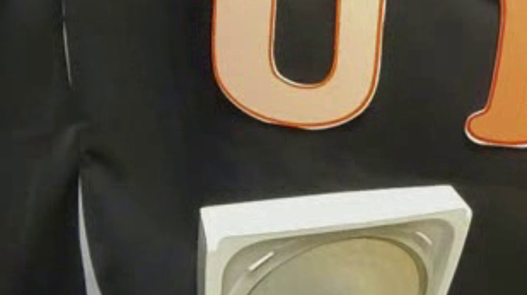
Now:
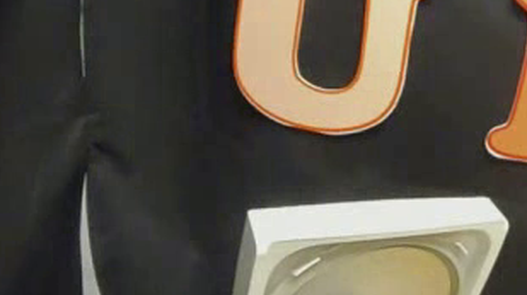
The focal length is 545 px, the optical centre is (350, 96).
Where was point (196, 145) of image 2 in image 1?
[186, 147]
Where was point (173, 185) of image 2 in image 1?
[164, 187]
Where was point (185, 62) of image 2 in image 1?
[167, 66]
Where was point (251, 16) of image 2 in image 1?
[226, 17]
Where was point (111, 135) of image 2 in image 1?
[102, 142]
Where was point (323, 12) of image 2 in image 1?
[295, 9]
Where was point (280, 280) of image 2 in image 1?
[237, 275]
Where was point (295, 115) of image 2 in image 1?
[276, 111]
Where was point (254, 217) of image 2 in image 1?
[207, 213]
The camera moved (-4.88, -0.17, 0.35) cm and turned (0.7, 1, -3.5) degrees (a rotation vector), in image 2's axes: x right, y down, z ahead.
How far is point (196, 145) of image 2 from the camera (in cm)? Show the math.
In image 1: (186, 147)
Lens distortion: too large to triangulate
Depth by eye ≈ 94.6 cm
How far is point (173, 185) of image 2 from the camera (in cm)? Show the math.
In image 1: (164, 187)
Lens distortion: too large to triangulate
Depth by eye ≈ 95.6 cm
